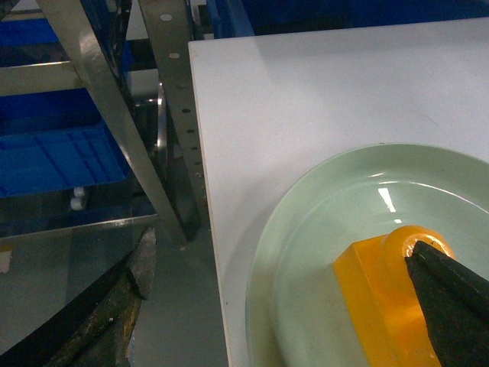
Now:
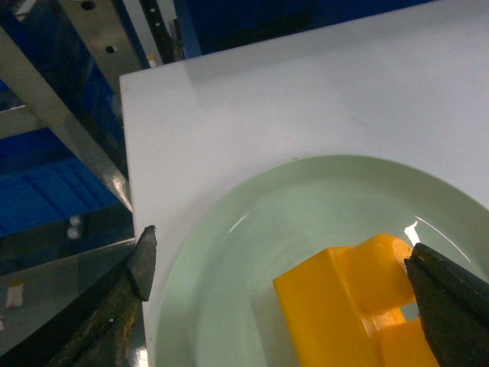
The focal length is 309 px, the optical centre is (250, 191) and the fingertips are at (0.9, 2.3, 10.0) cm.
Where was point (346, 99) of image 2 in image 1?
[417, 93]
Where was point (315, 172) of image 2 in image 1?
[390, 160]
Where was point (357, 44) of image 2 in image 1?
[425, 45]
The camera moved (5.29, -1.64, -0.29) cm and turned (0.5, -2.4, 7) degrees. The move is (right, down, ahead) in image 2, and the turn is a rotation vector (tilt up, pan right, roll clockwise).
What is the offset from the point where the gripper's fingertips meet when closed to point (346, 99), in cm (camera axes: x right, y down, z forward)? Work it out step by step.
Match in image 1: (417, 93)
Lens distortion: small
Corrected for the turn = (417, 93) rotated by (-0.5, 2.4, -7) degrees = (420, 73)
Parallax in x = 420 - 346 = 74 px
Pixels from centre = 420 - 250 = 170 px
Depth = (focal length * move right - pixels from centre * move ahead) / parallax = (309 * 5.29 - 170 * (-0.29)) / 74 = (1634.61 - (-49.3)) / 74 = 1683.91 / 74 = 22.8 cm
Right of the camera = (x - centre x) * depth / focal length = (346 - 250) * 22.8 / 309 = 7.1 cm
Down from the camera = (y - centre y) * depth / focal length = (99 - 191) * 22.8 / 309 = -6.8 cm
From the fingertips = (right, down, depth) - fingertips = (7.1, -6.8, 22.8) - (0.9, 2.3, 10.0) = (6.2, -9.1, 12.8) cm
Between the fingers? no
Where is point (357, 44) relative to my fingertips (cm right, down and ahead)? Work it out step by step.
Match in image 1: (425, 45)
Lens distortion: small
Corrected for the turn = (425, 45) rotated by (-0.5, 2.4, -7) degrees = (422, 23)
Parallax in x = 422 - 357 = 65 px
Pixels from centre = 422 - 250 = 172 px
Depth = (focal length * move right - pixels from centre * move ahead) / parallax = (309 * 5.29 - 172 * (-0.29)) / 65 = (1634.61 - (-49.88)) / 65 = 1684.49 / 65 = 25.9 cm
Right of the camera = (x - centre x) * depth / focal length = (357 - 250) * 25.9 / 309 = 9.0 cm
Down from the camera = (y - centre y) * depth / focal length = (44 - 191) * 25.9 / 309 = -12.3 cm
From the fingertips = (right, down, depth) - fingertips = (9.0, -12.3, 25.9) - (0.9, 2.3, 10.0) = (8.1, -14.6, 15.9) cm
Between the fingers? no
